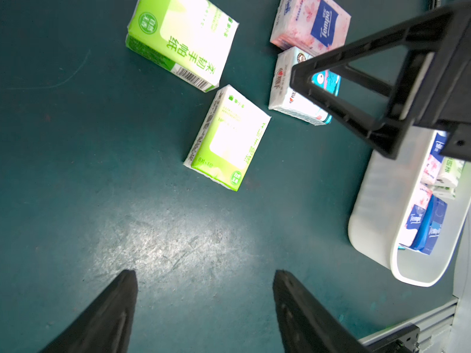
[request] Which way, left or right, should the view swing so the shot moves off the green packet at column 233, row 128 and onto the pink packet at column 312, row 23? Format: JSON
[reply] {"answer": "right"}
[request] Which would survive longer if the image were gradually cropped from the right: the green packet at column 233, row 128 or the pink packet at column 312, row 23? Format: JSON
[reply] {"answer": "the green packet"}
